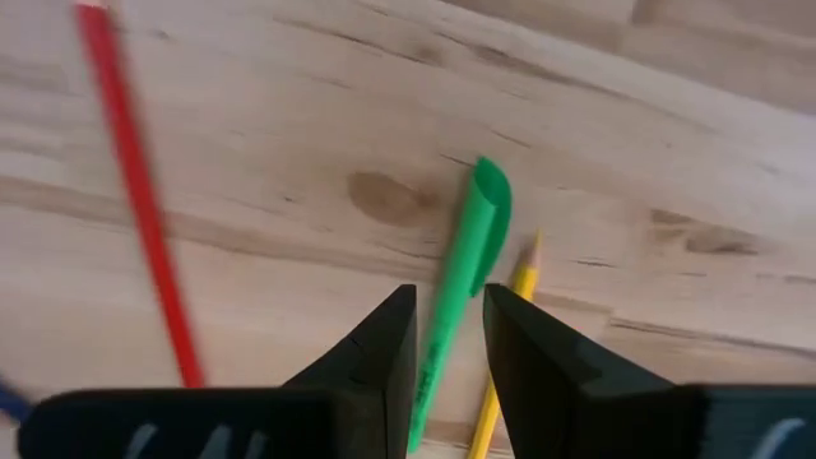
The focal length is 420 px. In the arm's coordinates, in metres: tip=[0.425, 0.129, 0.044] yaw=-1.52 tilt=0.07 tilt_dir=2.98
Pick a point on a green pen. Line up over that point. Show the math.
Green pen: at (488, 203)
Going straight down, the gripper lands at: (446, 229)
Gap right in the picture ≈ 0.014 m
Gap up in the picture ≈ 0.014 m
Picture right, in the arm's axes = (cos(yaw), sin(yaw)) = (cos(-1.52), sin(-1.52)) = (0.051, -0.999)
Picture up, in the arm's axes = (-sin(yaw), cos(yaw)) = (0.999, 0.051)
Move = gap right · picture right + gap up · picture up = 0.014 · (0.051, -0.999) + 0.014 · (0.999, 0.051) = (0.015, -0.013) m
New position = tip + move = (0.425, 0.129) + (0.015, -0.013) = (0.440, 0.116) m
Length of the move = √(0.015² + (-0.013)²) = 0.01985 m
Lined up before moving (within 0.02 m)? 0.01985 < 0.02, so yes
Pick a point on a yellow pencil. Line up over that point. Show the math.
Yellow pencil: at (528, 268)
Going straight down, the gripper lands at: (446, 229)
Gap right in the picture ≈ 0.032 m
Gap up in the picture ≈ -0.015 m
Picture right, in the arm's axes = (cos(yaw), sin(yaw)) = (cos(-1.52), sin(-1.52)) = (0.051, -0.999)
Picture up, in the arm's axes = (-sin(yaw), cos(yaw)) = (0.999, 0.051)
Move = gap right · picture right + gap up · picture up = 0.032 · (0.051, -0.999) + (-0.015) · (0.999, 0.051) = (-0.013, -0.033) m
New position = tip + move = (0.425, 0.129) + (-0.013, -0.033) = (0.412, 0.096) m
Length of the move = √((-0.013)² + (-0.033)²) = 0.035 m
Lined up before moving (within 0.02 m)? 0.035 ≥ 0.02, so no
